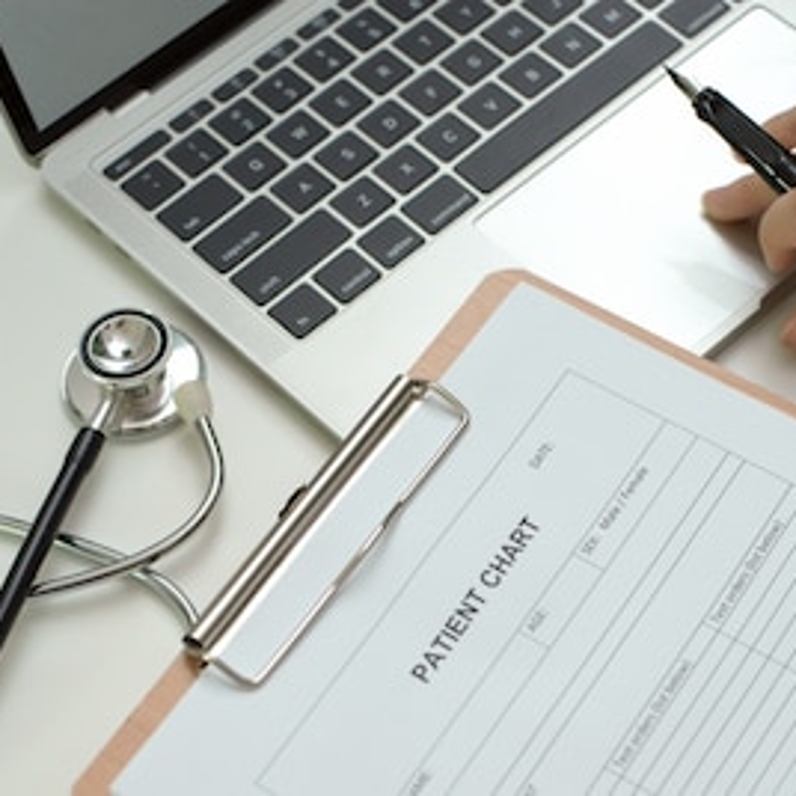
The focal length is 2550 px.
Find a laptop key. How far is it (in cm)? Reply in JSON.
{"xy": [565, 105], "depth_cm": 81.6}
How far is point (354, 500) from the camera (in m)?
0.705
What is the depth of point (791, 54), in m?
0.829
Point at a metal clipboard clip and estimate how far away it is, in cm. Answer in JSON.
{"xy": [310, 542], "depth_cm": 69.8}
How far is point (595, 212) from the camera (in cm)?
79.4
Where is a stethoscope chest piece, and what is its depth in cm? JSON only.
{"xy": [129, 372], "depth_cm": 75.9}
